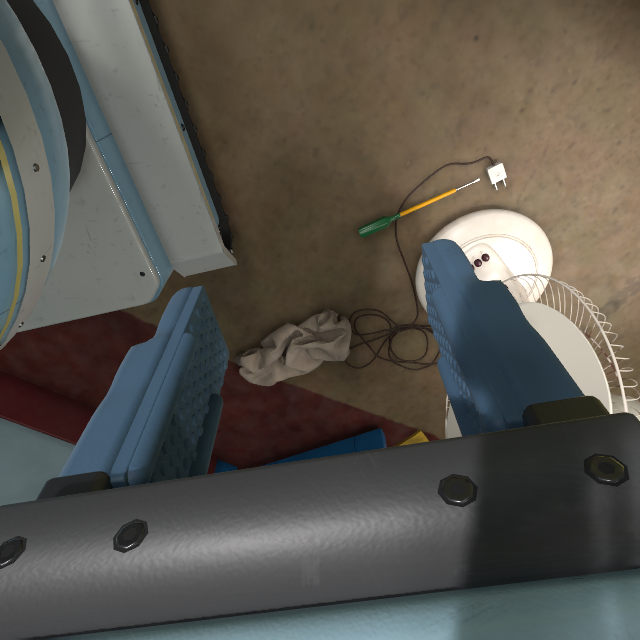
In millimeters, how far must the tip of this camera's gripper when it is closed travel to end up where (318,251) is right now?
836

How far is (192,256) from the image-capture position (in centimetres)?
83.0

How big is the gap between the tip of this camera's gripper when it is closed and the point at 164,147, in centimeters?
67.9

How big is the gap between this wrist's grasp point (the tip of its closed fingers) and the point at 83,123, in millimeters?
638

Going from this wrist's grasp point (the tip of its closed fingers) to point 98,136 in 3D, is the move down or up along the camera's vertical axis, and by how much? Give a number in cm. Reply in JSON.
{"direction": "up", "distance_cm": 25.7}

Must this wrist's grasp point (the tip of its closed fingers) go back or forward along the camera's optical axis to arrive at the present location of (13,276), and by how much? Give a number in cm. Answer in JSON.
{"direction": "forward", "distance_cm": 25.1}

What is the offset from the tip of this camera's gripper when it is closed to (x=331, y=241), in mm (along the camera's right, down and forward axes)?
(24, -155, 814)

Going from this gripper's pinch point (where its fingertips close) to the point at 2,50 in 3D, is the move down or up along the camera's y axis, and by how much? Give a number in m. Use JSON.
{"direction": "up", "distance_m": 0.199}

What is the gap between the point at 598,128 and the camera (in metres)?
0.855

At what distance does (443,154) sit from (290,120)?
0.288 meters

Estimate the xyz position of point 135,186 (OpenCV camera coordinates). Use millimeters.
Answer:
(-297, -215, 762)

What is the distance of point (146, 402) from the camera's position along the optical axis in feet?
0.341

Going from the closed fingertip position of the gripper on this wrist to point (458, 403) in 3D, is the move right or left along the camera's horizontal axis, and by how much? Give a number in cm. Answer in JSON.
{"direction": "right", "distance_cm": 3.4}

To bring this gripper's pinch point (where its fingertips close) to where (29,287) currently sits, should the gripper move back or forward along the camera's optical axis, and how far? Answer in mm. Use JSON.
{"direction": "forward", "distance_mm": 279}

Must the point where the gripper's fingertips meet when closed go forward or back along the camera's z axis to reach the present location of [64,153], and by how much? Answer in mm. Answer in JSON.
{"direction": "forward", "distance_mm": 310}

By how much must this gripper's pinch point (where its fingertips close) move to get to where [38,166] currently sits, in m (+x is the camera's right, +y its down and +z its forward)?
(-0.233, -0.122, 0.239)

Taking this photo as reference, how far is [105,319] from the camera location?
106.2 cm

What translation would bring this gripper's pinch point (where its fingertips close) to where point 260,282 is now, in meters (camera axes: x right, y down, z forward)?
(-0.127, -0.075, 0.862)

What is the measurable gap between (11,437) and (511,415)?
3.993ft
